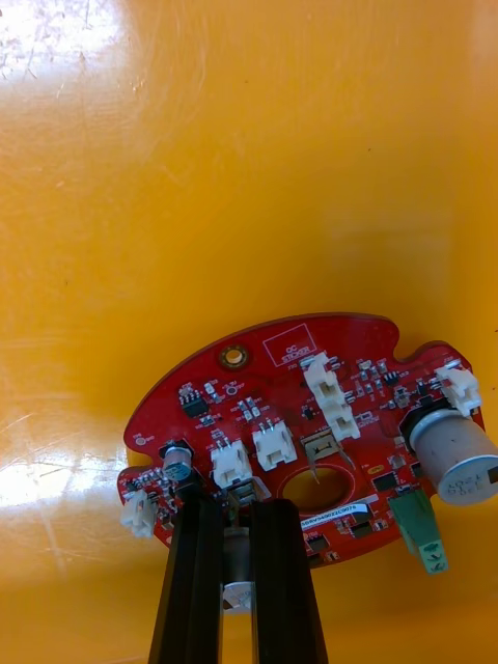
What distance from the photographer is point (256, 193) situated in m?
0.088

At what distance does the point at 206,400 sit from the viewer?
0.093m

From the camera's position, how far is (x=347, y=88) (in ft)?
0.271

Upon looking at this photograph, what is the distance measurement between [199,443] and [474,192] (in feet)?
0.284

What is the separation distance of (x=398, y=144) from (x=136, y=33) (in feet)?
0.188

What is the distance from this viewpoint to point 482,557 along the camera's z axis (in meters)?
0.136

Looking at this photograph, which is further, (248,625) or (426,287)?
(248,625)

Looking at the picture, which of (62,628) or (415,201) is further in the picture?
(62,628)

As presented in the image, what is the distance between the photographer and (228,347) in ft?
0.291

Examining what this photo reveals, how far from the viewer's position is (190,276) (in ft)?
0.303

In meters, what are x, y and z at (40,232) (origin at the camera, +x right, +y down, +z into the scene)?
(-0.042, -0.019, 0.086)

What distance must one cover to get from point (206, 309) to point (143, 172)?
3.3cm

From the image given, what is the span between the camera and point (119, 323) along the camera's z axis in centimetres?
9.4

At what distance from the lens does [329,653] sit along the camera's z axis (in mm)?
137

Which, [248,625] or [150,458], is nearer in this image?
[150,458]

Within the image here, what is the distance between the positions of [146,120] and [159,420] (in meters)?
0.065

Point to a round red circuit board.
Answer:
[311, 415]

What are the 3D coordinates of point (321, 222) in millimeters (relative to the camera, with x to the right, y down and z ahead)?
(18, -22, 91)
